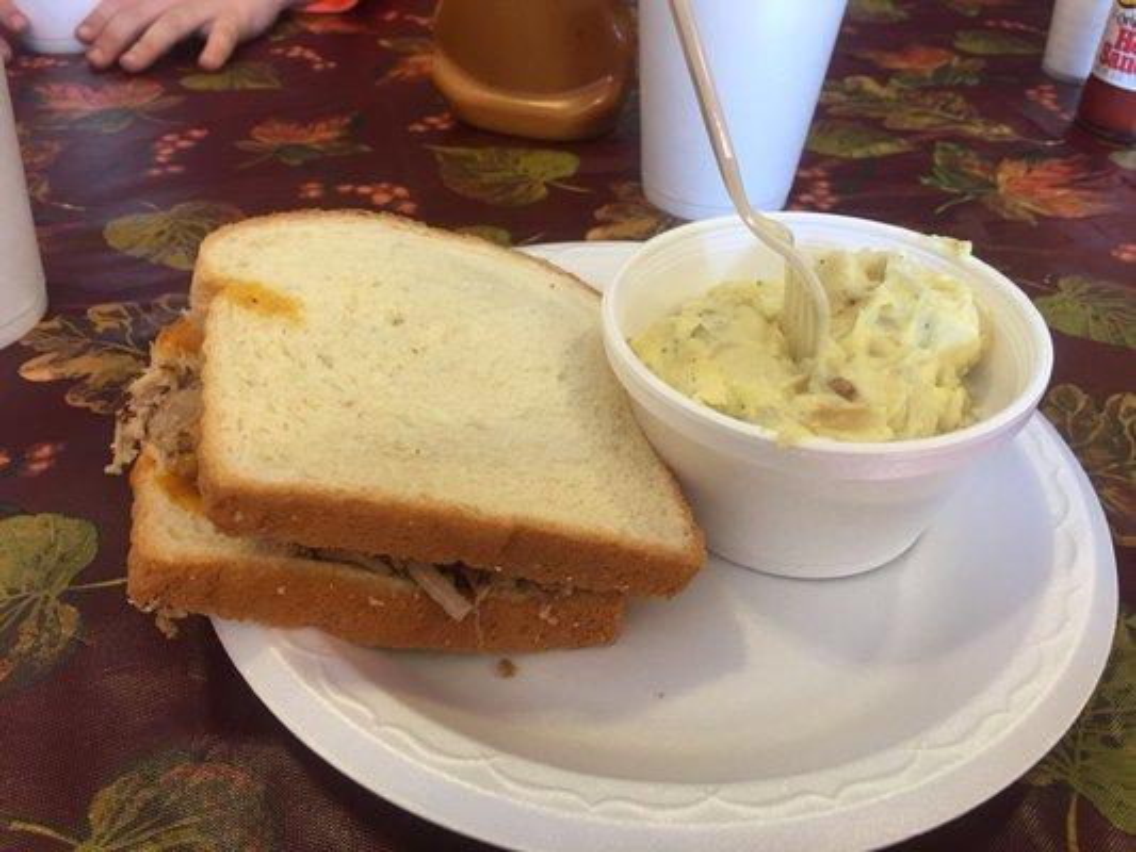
### need width of the sandwich
13.8 centimeters

### the styrofoam bowl how wide
9.9 centimeters

### camera to the sandwich distance pls
40.3 centimeters

